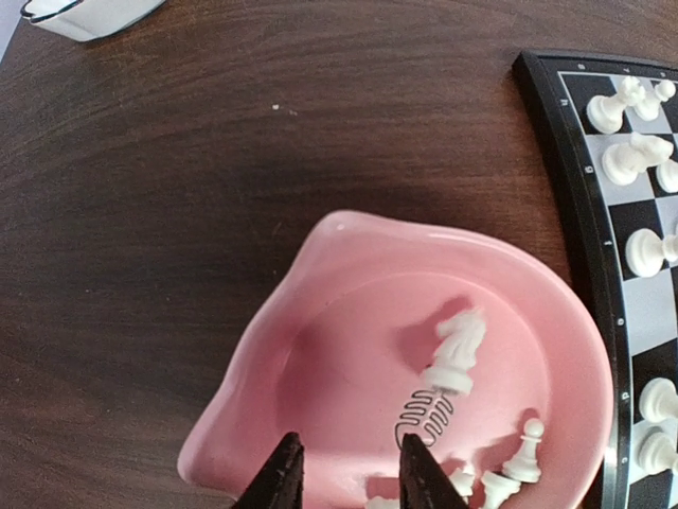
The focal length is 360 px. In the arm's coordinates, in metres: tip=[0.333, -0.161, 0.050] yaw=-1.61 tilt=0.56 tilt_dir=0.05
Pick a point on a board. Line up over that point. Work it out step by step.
Board: at (631, 308)
Spot straight below the gripper: (357, 419)
Error right in the image ≈ 0.114 m
Error up in the image ≈ 0.037 m
Image right, in the arm's axes = (cos(yaw), sin(yaw)) = (cos(-1.61), sin(-1.61)) = (-0.039, -0.999)
Image up, in the arm's axes = (-sin(yaw), cos(yaw)) = (0.999, -0.039)
Move = error right × image right + error up × image up = 0.114 × (-0.039, -0.999) + 0.037 × (0.999, -0.039) = (0.033, -0.115) m
New position = tip + move = (0.333, -0.161) + (0.033, -0.115) = (0.366, -0.276) m
Length of the move = √(0.033² + (-0.115)²) = 0.120 m
Lined up already (within 0.02 m)? 0.120 ≥ 0.02, so no
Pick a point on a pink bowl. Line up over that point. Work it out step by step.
Pink bowl: at (328, 363)
Spot straight below the gripper: (357, 419)
Error right in the image ≈ -0.010 m
Error up in the image ≈ 0.021 m
Image right, in the arm's axes = (cos(yaw), sin(yaw)) = (cos(-1.61), sin(-1.61)) = (-0.039, -0.999)
Image up, in the arm's axes = (-sin(yaw), cos(yaw)) = (0.999, -0.039)
Move = error right × image right + error up × image up = -0.010 × (-0.039, -0.999) + 0.021 × (0.999, -0.039) = (0.021, 0.009) m
New position = tip + move = (0.333, -0.161) + (0.021, 0.009) = (0.354, -0.152) m
Length of the move = √(0.021² + 0.009²) = 0.023 m
Lined up already (within 0.02 m)? 0.023 ≥ 0.02, so no
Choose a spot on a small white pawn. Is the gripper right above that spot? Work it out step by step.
Small white pawn: at (523, 469)
Spot straight below the gripper: (357, 419)
Error right in the image ≈ 0.064 m
Error up in the image ≈ -0.022 m
Image right, in the arm's axes = (cos(yaw), sin(yaw)) = (cos(-1.61), sin(-1.61)) = (-0.039, -0.999)
Image up, in the arm's axes = (-sin(yaw), cos(yaw)) = (0.999, -0.039)
Move = error right × image right + error up × image up = 0.064 × (-0.039, -0.999) + (-0.022) × (0.999, -0.039) = (-0.024, -0.063) m
New position = tip + move = (0.333, -0.161) + (-0.024, -0.063) = (0.309, -0.224) m
Length of the move = √((-0.024)² + (-0.063)²) = 0.067 m
Lined up (within 0.02 m)? 0.067 ≥ 0.02, so no
